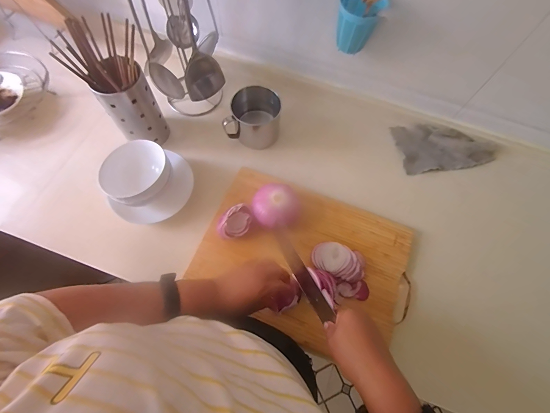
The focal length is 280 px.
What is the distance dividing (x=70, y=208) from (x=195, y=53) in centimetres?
41.8

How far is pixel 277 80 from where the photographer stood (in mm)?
721

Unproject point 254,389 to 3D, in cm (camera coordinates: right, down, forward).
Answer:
(-1.9, 16.9, 26.0)

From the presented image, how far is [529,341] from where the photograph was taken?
0.545 metres

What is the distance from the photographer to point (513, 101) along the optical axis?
23.75 inches

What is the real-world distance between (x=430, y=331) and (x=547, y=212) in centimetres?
36.4

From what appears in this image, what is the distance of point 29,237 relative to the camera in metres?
0.573

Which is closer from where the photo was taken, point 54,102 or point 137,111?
point 137,111

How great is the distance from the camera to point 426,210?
0.621 m

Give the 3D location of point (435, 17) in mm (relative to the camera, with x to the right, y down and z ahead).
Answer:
(303, -357, 532)

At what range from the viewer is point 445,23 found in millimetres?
532

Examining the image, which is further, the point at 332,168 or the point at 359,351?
the point at 332,168

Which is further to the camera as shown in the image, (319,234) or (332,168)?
(332,168)

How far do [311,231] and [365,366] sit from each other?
284 mm

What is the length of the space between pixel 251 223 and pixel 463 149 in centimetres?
54.1

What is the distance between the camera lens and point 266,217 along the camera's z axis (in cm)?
54.0

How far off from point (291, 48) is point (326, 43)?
0.082 metres

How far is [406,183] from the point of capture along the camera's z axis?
2.122 ft

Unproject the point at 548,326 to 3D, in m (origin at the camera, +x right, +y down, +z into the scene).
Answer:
(0.524, 0.230, 0.541)

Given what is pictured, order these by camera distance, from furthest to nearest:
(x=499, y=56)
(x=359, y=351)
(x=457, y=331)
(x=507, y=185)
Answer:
(x=507, y=185)
(x=457, y=331)
(x=499, y=56)
(x=359, y=351)

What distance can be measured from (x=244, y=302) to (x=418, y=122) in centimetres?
59.5

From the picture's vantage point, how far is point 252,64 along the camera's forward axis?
28.57 inches

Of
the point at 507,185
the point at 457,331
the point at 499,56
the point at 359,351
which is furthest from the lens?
the point at 507,185
